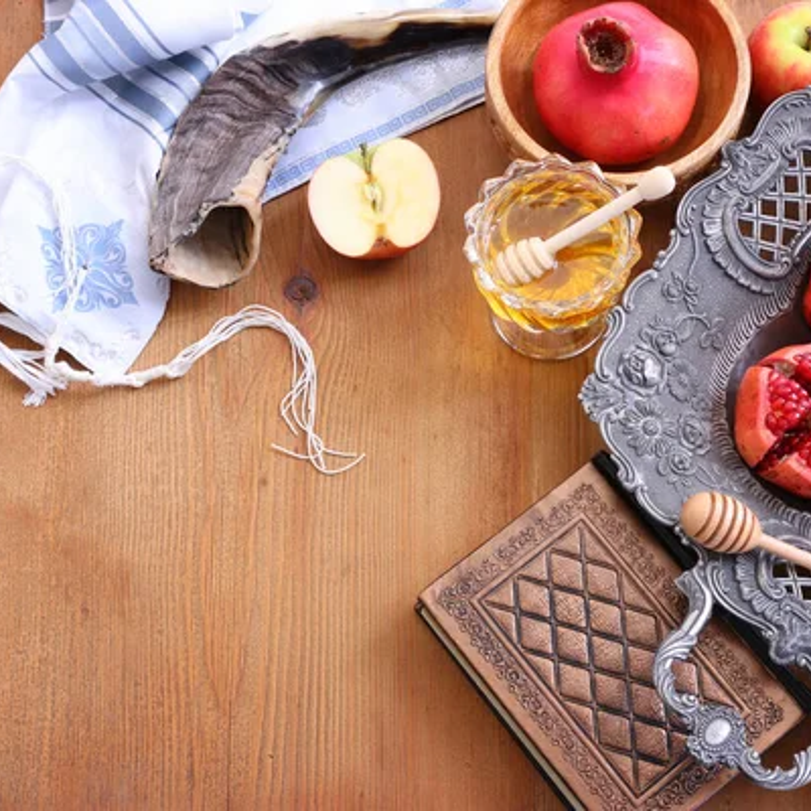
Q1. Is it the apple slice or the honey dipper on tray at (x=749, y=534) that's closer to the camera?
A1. the honey dipper on tray

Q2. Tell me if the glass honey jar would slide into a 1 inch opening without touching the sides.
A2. no

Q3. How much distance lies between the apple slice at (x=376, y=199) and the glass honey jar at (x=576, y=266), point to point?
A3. roughly 4.1 inches

